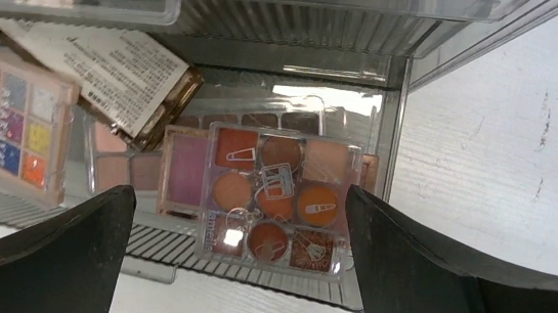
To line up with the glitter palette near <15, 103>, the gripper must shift left.
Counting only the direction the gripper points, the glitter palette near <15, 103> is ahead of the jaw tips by 70 mm.
